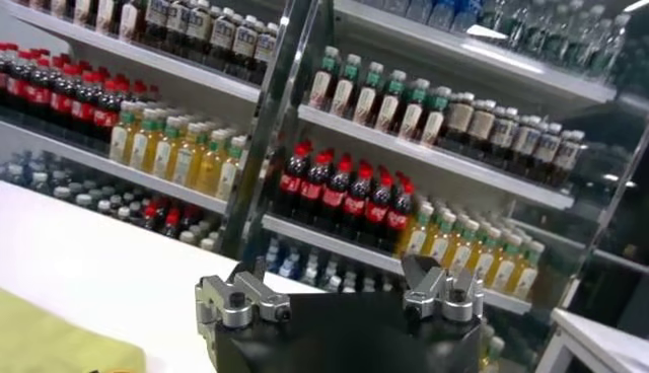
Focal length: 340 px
The photo places point x=52, y=65 at a depth of 107.2 cm.
The camera sees point x=419, y=128 at a depth of 105.6 cm.
The vector from point x=174, y=189 to point x=52, y=65 has a length of 57.7 cm.
